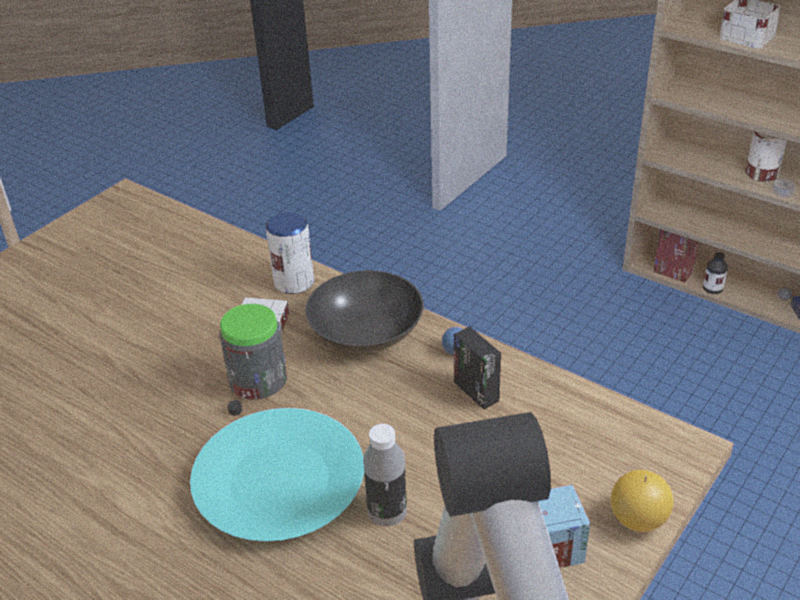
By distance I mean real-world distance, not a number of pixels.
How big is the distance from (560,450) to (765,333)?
1718 millimetres

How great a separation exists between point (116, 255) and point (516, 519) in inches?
46.47

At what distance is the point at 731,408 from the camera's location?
8.643 feet

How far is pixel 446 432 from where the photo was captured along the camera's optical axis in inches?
29.10

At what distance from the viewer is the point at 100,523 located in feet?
4.219

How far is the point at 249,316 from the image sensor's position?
141.1 cm

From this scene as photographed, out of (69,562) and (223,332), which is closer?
(69,562)

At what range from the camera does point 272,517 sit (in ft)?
4.195

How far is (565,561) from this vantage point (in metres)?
1.202

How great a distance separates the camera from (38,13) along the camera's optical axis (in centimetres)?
410.7

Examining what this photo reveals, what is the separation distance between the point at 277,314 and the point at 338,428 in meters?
0.263

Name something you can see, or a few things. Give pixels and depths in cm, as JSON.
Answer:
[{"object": "can", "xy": [290, 252], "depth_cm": 158.1}, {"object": "box", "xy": [477, 367], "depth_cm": 138.4}]

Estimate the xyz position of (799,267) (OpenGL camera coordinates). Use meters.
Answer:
(1.094, 0.089, -2.748)

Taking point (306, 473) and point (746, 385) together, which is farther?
point (746, 385)

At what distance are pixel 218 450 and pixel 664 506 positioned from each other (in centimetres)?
58.4

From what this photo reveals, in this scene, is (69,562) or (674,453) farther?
(674,453)

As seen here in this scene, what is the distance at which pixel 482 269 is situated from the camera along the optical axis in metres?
3.137

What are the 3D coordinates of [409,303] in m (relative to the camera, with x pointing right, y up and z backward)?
(0.015, -0.005, -1.565)
